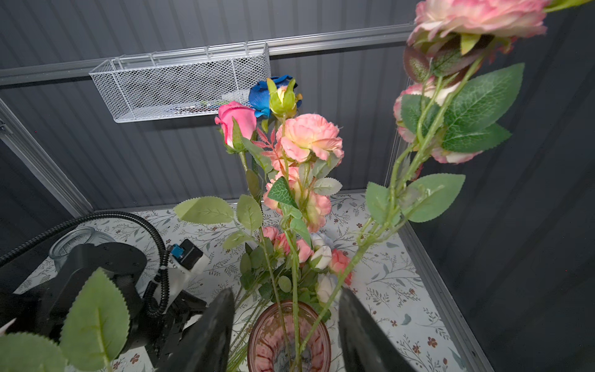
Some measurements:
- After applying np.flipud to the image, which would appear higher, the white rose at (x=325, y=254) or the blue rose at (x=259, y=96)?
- The white rose
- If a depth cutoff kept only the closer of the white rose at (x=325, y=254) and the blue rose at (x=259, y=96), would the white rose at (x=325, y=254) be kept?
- No
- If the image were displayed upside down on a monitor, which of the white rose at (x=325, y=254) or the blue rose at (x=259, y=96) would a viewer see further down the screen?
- The blue rose
